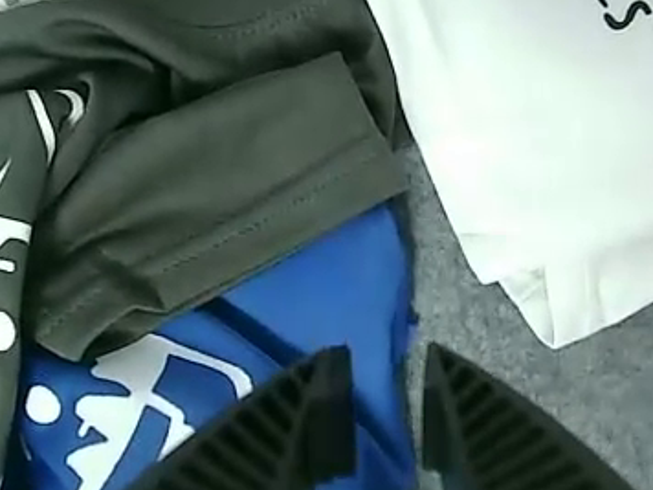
How distant is the dark grey shirt near (145, 136) from the blue shirt near (228, 347)? -> Approximately 6.4 centimetres.
depth of the blue shirt near (228, 347) -> Depth: 24.0 centimetres.
Estimate how far from the lens the dark grey shirt near (145, 136) is. -> I'd say 23.8 centimetres.
Compared with the spot at (43, 384), is the spot at (195, 450) farther from the camera? -> no
